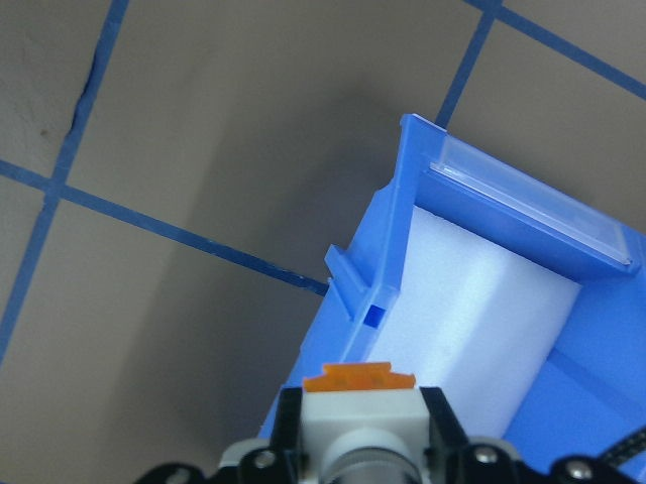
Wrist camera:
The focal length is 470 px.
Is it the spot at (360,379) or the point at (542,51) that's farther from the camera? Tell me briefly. The point at (542,51), it's more distant.
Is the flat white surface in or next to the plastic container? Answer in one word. In
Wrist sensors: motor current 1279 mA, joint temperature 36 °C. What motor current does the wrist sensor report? The wrist sensor reports a motor current of 1279 mA.
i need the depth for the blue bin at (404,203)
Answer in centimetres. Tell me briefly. About 25.4 centimeters.
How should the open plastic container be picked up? Grip it firmly by its rim or wall and keep it level as you lift.
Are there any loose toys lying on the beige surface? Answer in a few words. No, none in view.
